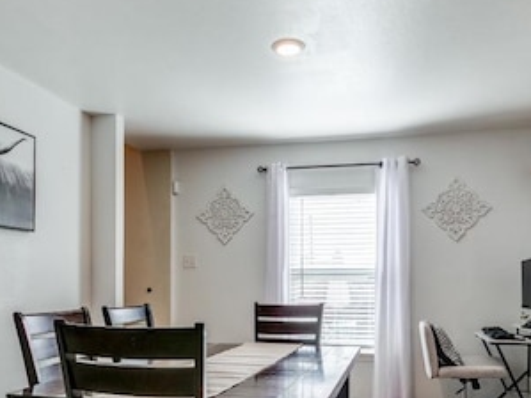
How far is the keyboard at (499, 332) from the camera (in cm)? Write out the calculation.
Edge pixels: (481, 331), (516, 334)
Real size ≈ 25.3 cm
Apparent size = sqrt((516 - 481)^2 + (334 - 331)^2) = 35 px
Focal length ≈ 550 px
Distance from the camera = focal length * real size / apparent size = 550 * 25.3 / 35 = 397.6 cm
